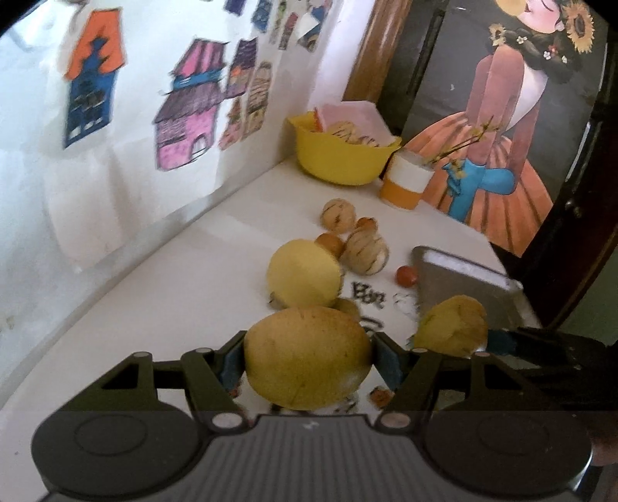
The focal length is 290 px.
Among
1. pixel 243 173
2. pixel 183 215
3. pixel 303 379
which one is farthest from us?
pixel 243 173

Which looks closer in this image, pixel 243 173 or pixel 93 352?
pixel 93 352

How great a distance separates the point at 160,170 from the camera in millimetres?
190

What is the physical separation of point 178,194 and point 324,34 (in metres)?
0.475

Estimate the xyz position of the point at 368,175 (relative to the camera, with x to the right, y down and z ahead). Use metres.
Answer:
(0.103, -0.164, 0.486)

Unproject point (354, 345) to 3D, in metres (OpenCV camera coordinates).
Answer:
(0.020, 0.034, 0.123)

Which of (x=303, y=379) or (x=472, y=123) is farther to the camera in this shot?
(x=472, y=123)

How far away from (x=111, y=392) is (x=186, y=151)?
20.7cm

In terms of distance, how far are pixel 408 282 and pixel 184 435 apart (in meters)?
0.289

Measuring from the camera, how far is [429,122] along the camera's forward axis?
70.3cm

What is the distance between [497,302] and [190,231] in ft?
1.330

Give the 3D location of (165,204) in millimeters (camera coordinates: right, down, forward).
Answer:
(-119, -52, 210)

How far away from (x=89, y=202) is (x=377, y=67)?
59.1 centimetres

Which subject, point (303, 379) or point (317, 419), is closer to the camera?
point (317, 419)

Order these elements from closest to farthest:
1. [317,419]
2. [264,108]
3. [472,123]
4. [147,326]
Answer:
[317,419]
[147,326]
[264,108]
[472,123]

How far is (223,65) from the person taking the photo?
0.620 ft

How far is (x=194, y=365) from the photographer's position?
0.087m

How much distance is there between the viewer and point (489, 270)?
1.258ft

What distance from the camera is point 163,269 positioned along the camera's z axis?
8.73 inches

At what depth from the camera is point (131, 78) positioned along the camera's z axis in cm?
12.0

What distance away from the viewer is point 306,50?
0.389 m

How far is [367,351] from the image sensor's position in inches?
5.03

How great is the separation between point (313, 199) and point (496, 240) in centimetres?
75.4
